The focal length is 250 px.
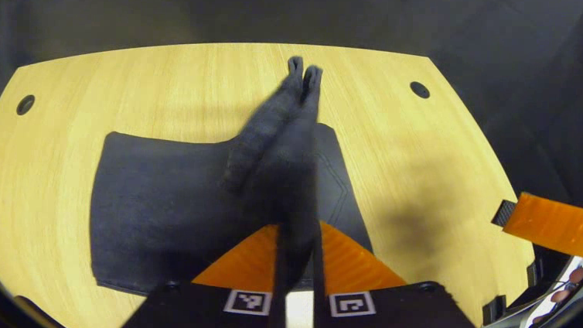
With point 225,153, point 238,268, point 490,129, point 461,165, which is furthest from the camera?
point 490,129

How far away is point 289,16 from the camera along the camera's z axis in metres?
0.40

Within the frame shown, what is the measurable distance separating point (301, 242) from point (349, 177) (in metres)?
0.21

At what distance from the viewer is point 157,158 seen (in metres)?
0.31

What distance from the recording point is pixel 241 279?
0.333 feet

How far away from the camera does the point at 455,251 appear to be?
1.063ft

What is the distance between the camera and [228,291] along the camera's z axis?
3.45 inches

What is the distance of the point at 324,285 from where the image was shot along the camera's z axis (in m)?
0.10

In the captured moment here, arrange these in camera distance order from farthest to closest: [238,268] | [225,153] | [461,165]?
[461,165]
[225,153]
[238,268]

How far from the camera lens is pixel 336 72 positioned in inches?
17.94

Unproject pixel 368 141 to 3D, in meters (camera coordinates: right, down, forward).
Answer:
(0.127, -0.039, 0.395)

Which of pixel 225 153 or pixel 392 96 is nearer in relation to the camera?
pixel 225 153

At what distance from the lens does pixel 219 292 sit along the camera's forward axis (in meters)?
0.09

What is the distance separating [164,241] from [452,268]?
0.42 m

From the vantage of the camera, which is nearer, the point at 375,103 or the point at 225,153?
the point at 225,153

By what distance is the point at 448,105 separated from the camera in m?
0.48

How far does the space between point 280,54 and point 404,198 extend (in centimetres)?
38.9

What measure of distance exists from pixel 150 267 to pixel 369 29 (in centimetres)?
60.5

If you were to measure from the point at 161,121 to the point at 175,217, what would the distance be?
0.18 metres

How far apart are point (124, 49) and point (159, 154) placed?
0.995ft

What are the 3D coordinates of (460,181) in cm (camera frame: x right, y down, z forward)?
(31.8, 5.2, 39.4)

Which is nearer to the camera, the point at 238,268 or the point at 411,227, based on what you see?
the point at 238,268

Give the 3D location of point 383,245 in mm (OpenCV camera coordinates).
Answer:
(124, 134, 314)
